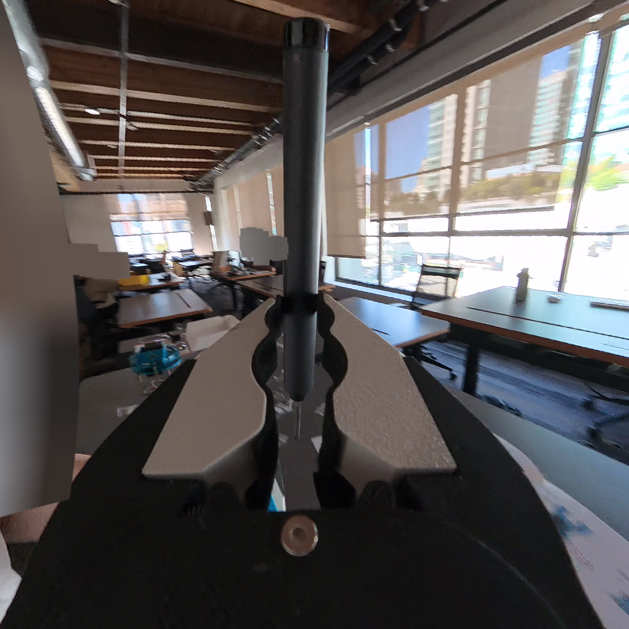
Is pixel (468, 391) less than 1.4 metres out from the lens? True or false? false
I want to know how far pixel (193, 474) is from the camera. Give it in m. 0.06 metres
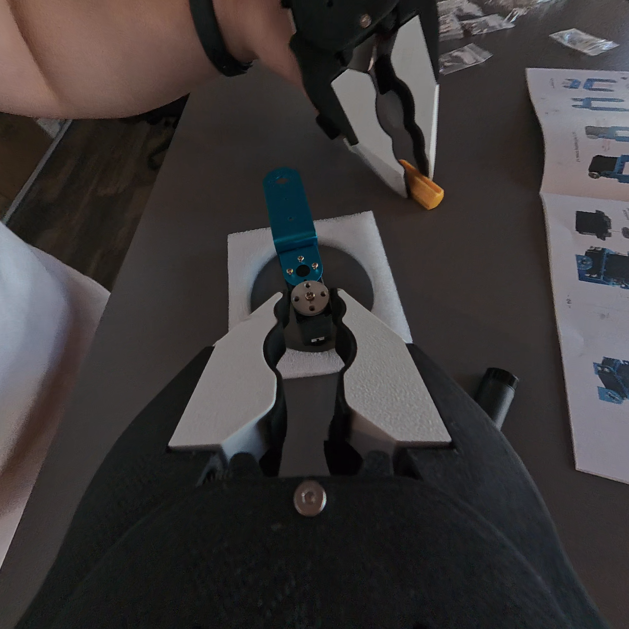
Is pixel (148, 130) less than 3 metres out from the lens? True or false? true
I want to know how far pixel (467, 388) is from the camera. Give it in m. 0.16 metres
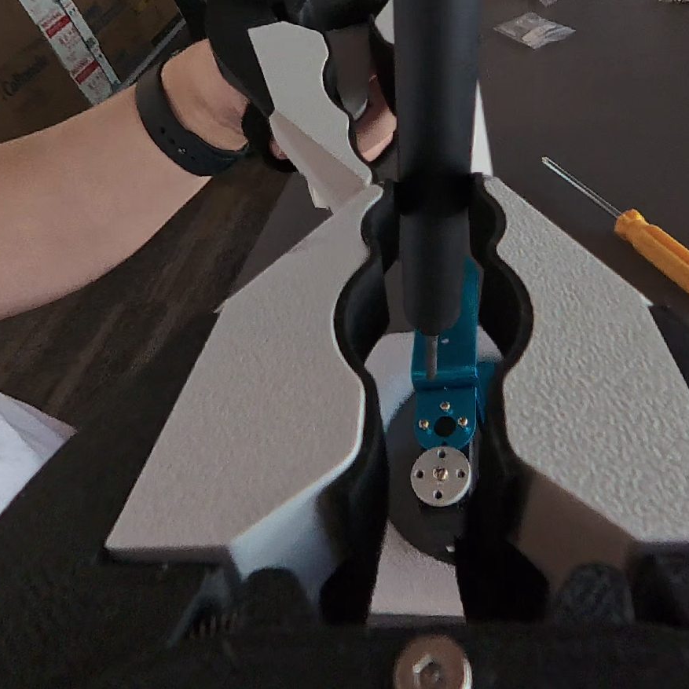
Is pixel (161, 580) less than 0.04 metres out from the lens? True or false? false
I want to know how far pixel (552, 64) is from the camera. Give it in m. 0.44 metres
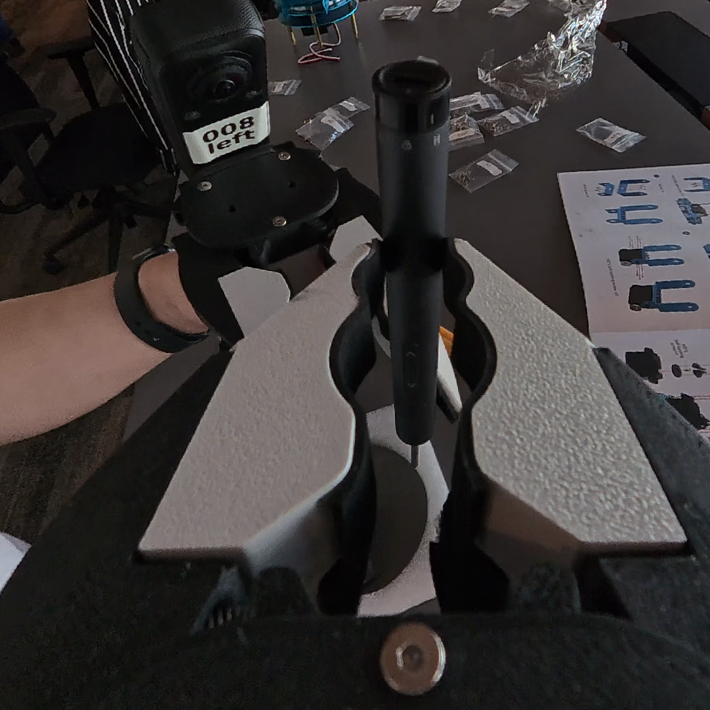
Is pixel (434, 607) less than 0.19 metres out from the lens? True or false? false
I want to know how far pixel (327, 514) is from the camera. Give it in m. 0.07 metres
